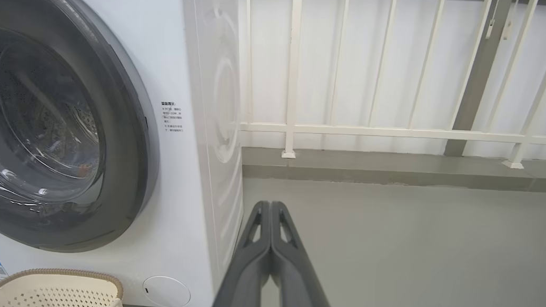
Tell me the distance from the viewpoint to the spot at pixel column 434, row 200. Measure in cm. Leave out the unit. 109.0
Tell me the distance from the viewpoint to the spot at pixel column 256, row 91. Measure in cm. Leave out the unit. 124.0
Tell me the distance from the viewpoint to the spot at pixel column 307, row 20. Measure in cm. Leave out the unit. 113.1
